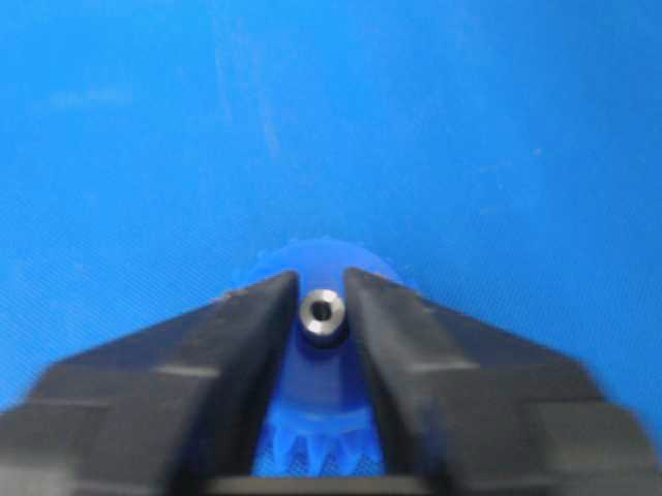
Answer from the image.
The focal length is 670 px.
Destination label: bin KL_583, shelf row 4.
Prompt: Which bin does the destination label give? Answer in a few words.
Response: Bin KL_583

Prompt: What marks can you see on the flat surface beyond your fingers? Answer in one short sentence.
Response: It has a few faint, pale scuff marks.

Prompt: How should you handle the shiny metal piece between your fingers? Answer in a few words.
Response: Grip it gently and squarely.

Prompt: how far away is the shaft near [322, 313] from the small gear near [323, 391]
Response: ~0.019 metres

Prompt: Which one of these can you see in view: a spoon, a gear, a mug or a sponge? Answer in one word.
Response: Gear

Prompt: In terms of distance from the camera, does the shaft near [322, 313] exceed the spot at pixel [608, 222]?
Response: no

